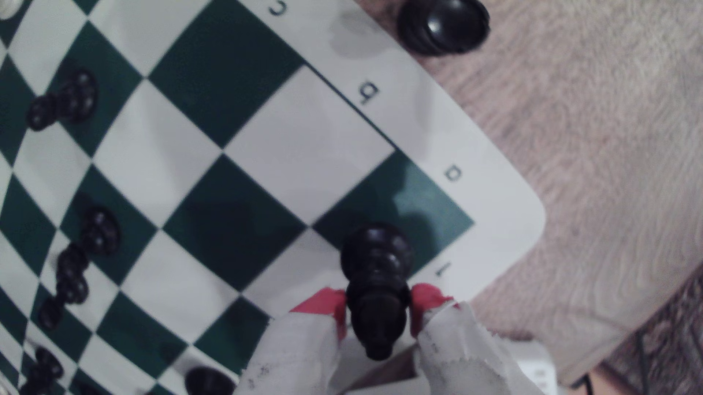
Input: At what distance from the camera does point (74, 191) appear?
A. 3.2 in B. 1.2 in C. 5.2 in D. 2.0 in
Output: C.
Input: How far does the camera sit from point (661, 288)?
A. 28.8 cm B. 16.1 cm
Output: B.
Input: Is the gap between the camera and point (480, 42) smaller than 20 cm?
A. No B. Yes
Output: B.
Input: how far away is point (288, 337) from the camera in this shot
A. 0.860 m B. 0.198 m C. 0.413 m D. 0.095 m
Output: D.
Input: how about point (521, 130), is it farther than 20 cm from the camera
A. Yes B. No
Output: B.
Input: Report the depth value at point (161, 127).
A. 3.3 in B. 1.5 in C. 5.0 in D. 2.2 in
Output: C.
